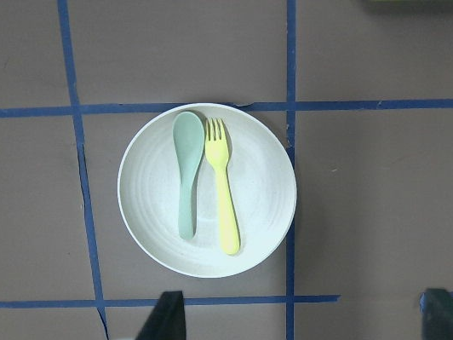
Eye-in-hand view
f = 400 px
- Distance of the plate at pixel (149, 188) from the gripper fingertips?
- 33.8 cm
- In order to align with the fork, should the arm translate left or right?
- Left
- Question for the scene: gripper goes 10 cm ahead in its facing direction — is the fork still beyond it?
- Yes
